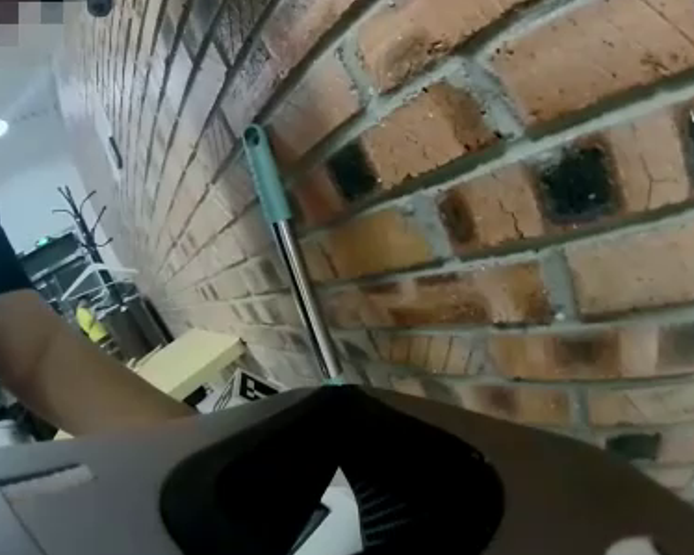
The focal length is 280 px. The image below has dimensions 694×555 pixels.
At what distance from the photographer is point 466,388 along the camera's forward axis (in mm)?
259

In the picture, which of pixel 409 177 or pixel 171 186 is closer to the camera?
pixel 409 177

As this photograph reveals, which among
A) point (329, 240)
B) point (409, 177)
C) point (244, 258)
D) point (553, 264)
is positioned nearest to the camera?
point (553, 264)

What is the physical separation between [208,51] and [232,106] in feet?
0.242

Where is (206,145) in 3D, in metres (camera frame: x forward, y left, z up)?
(0.324, 0.187, 0.173)

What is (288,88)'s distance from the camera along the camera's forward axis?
0.200 m

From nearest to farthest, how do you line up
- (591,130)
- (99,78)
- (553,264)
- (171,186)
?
(591,130), (553,264), (171,186), (99,78)

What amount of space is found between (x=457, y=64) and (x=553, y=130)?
63mm

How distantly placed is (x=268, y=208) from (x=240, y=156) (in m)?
0.094

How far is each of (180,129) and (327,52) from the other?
1.006 feet

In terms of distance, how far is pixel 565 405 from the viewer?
0.195 meters

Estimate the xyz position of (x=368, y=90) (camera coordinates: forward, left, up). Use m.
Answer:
(0.164, -0.015, 0.125)

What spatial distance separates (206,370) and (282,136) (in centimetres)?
58.3

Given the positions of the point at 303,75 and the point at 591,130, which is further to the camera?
the point at 303,75

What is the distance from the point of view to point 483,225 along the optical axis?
16.9 cm

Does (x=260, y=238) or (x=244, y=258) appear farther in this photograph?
(x=244, y=258)

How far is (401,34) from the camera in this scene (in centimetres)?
13.0

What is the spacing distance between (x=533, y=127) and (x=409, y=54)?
8.3 centimetres

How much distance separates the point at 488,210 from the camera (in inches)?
6.35

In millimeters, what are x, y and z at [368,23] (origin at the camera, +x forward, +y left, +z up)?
(136, -15, 159)

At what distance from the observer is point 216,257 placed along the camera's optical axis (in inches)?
19.71

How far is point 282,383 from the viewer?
64.0cm

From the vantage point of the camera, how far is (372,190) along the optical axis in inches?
8.16
